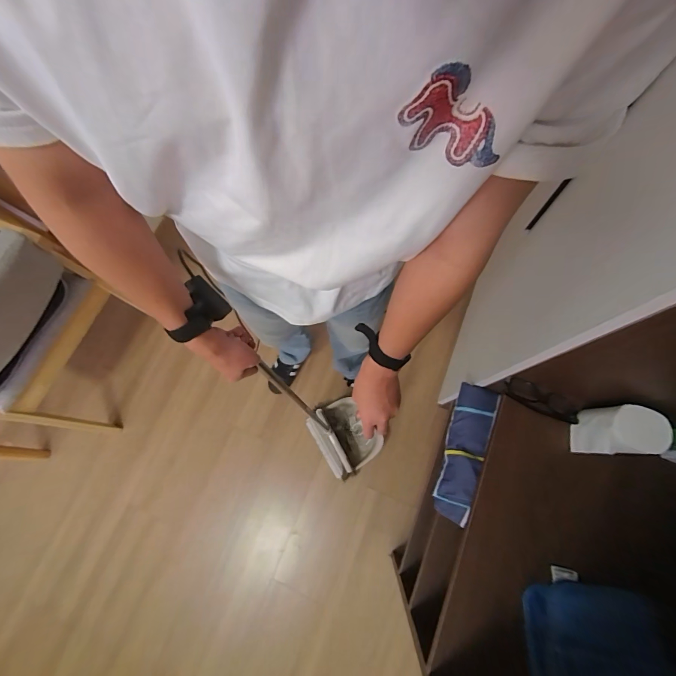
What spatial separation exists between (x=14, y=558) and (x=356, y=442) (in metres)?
1.31

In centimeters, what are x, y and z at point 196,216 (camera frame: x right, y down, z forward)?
(-15.0, -12.9, 35.9)

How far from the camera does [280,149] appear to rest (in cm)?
21.3

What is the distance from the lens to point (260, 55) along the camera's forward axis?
157 millimetres

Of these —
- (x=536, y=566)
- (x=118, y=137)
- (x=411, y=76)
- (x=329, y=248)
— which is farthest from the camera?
(x=536, y=566)

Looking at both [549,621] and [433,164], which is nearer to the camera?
[433,164]

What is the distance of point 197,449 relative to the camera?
51.00 inches

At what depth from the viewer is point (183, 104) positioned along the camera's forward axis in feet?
0.64

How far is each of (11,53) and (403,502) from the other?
4.484ft

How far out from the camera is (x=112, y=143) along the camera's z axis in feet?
0.73

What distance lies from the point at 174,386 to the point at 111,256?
1.18 meters

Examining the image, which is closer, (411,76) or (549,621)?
(411,76)

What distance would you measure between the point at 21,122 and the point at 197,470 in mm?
1262

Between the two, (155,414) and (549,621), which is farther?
(155,414)

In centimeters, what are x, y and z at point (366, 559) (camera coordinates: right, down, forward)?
(9.9, 77.7, 118.9)

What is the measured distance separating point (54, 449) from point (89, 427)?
9.28 inches

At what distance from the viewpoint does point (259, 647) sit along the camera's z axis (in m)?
1.11

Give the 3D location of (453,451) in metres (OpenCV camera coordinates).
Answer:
(0.279, 0.275, 0.820)

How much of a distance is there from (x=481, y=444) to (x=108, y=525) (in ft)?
4.36

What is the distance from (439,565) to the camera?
0.79 meters

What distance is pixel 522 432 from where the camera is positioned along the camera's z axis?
2.211 ft

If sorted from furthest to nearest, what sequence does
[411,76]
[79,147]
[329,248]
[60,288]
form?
1. [60,288]
2. [329,248]
3. [79,147]
4. [411,76]

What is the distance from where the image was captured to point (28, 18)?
0.515 feet
